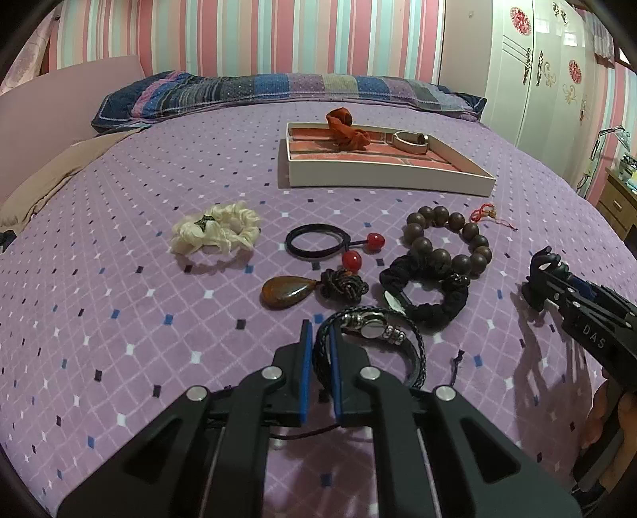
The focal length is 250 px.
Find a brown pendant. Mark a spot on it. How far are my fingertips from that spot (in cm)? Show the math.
Where the fingertips would meet: pixel (318, 325), depth ≈ 13.1 cm
Brown pendant: pixel (284, 293), depth ≈ 16.4 cm
Forward = object depth - fingertip depth = 16.4 - 13.1 = 3.3 cm
Right of the fingertips ≈ -2.3 cm
Down from the fingertips ≈ -1.3 cm
Total distance = sqrt(forward^2 + right^2 + down^2) = sqrt(3.3^2 + (-2.3)^2 + (-1.3)^2) = 4.2 cm
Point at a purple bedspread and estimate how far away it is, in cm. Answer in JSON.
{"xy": [118, 319], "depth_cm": 13.8}
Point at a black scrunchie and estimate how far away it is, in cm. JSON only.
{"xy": [434, 295], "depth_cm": 17.2}
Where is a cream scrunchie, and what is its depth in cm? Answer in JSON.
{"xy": [217, 233], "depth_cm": 16.4}
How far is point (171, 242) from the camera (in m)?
0.194
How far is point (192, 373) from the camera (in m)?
0.123
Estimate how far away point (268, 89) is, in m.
0.896
